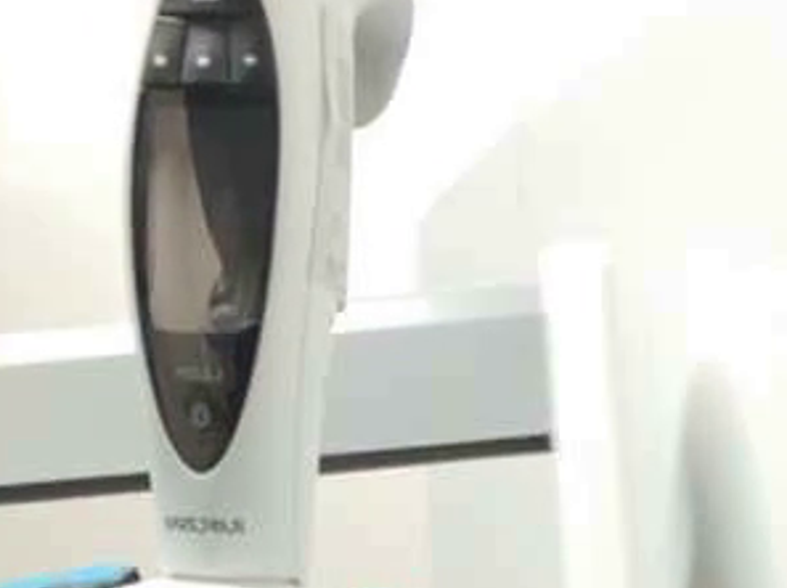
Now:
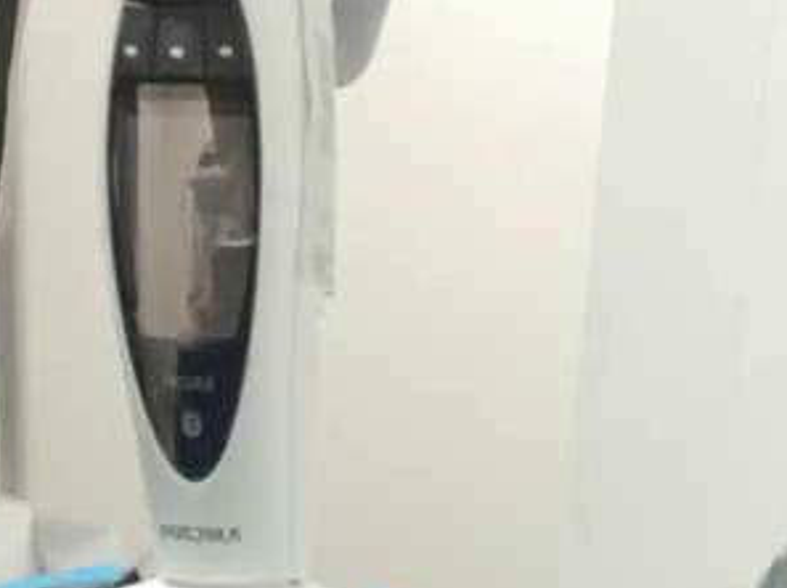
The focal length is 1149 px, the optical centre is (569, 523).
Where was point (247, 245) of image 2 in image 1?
moved
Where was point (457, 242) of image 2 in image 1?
[360, 563]
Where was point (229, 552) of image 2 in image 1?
moved
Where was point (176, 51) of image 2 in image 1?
moved
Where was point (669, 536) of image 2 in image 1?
out of view
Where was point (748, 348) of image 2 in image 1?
out of view
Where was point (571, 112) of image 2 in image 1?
hidden
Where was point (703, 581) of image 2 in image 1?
out of view
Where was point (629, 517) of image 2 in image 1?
out of view
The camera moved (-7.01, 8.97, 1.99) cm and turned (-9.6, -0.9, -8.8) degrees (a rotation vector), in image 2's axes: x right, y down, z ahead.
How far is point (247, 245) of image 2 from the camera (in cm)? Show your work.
In image 1: it moved, so can't triangulate
Depth ≈ 11.5 cm
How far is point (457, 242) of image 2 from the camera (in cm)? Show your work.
In image 1: (360, 563)
Lens distortion: small
Corrected for the turn = (360, 563) rotated by (9.6, 0.9, 8.8) degrees = (388, 339)
Parallax in y = 339 - 242 = 97 px
Pixels from centre = 339 - 523 = -184 px
Depth = (focal length · move down - pixels from centre · move ahead) / parallax = (1149 · 8.97 - (-184) · 1.99) / 97 = (10306.53 - (-366.16)) / 97 = 10672.69 / 97 = 110.0 cm
